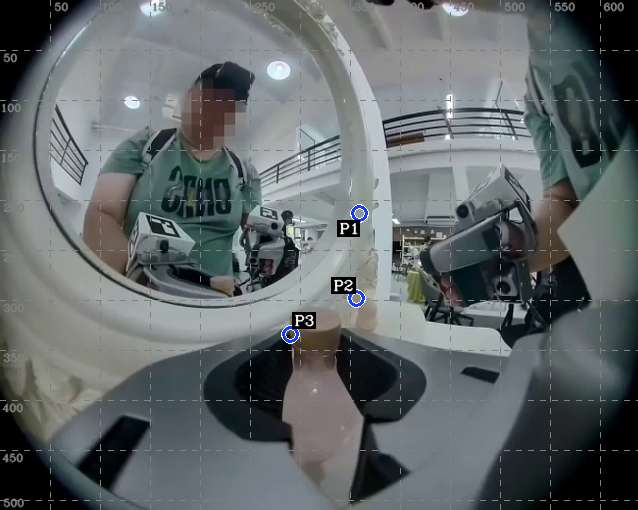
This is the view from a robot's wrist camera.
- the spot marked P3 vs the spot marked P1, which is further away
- The spot marked P1.
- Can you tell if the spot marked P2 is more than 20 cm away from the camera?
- Yes.
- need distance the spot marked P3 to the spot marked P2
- ~19.5 cm.
